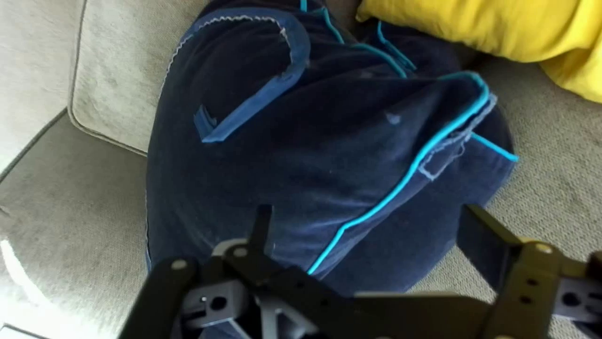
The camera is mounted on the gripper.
the depth at pixel (58, 79)? Answer in a sentence.

The camera is 111.8 cm from pixel (58, 79).

At what distance from the camera does pixel (317, 208) appear? Tell me briefly.

Roughly 23.6 cm from the viewpoint.

I want the depth gap: how far behind pixel (146, 14) is pixel (35, 38)? Answer in a sentence.

Depth difference is 54.7 cm.

How far is pixel (58, 79) away from pixel (524, 53)? Answer in a sentence.

It's about 128.7 cm.

How far do you reckon pixel (317, 208) is from pixel (146, 14)? Tell me briefly.

43.2 cm or so.

